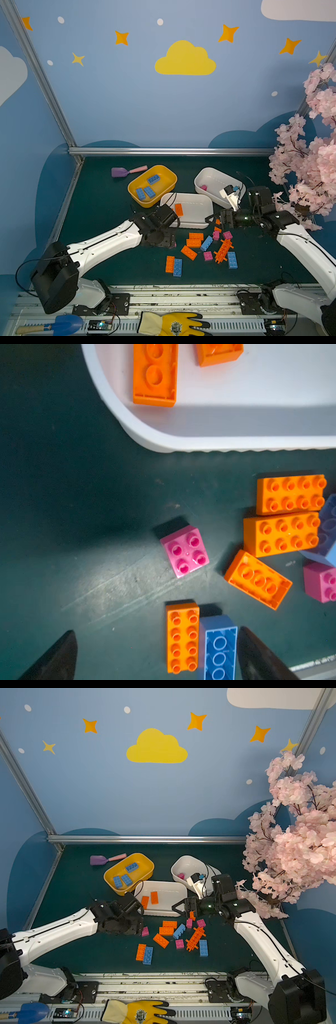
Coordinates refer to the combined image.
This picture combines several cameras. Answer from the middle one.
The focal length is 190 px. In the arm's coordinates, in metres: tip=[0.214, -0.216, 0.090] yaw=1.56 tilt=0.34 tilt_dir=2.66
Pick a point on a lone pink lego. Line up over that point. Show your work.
Lone pink lego: at (185, 551)
Going straight down, the gripper lands at: (139, 570)
Offset right in the image ≈ 0.036 m
Offset up in the image ≈ 0.020 m
Image right, in the arm's axes = (cos(yaw), sin(yaw)) = (cos(1.56), sin(1.56)) = (0.011, 1.000)
Image up, in the arm's axes = (-sin(yaw), cos(yaw)) = (-1.000, 0.011)
Move = offset right × image right + offset up × image up = 0.036 × (0.011, 1.000) + 0.020 × (-1.000, 0.011) = (-0.020, 0.036) m
Goal = tip + move = (0.214, -0.216) + (-0.020, 0.036) = (0.194, -0.180) m
Length of the move = √((-0.020)² + 0.036²) = 0.041 m
Lined up before moving (within 0.02 m)? 0.041 ≥ 0.02, so no
